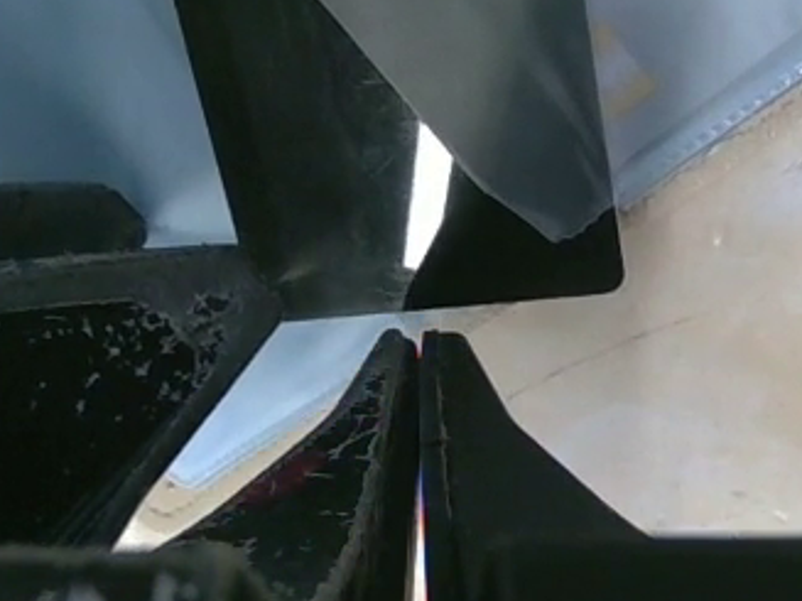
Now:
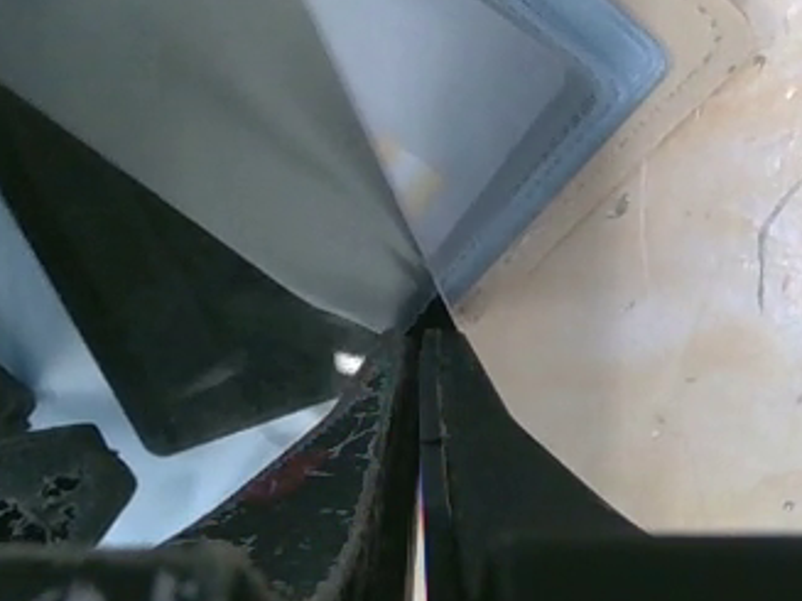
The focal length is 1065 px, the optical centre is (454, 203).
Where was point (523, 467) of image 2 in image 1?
on the gripper
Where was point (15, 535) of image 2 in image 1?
[152, 351]
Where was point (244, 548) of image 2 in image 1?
on the gripper
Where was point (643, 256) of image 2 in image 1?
out of view
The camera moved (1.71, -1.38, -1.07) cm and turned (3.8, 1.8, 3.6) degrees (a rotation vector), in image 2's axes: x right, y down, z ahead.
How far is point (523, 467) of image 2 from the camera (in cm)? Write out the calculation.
Match in image 1: it moves with the camera, so can't triangulate
Estimated depth ≈ 9.4 cm
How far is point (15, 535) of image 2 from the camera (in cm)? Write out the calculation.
Match in image 1: (152, 351)
Lens distortion: small
Without the rotation = (152, 351) rotated by (-3.8, -1.8, -3.6) degrees = (124, 446)
Disparity in x = 124 − 15 = 109 px
Pixels from centre = 124 − 454 = -330 px
Depth = (focal length × move right − pixels from centre × move ahead) ÷ disparity = (1065 × 1.71 − (-330) × (-1.07)) ÷ 109 = (1821.15 − 353.1) ÷ 109 = 1468.05 ÷ 109 = 13.5 cm
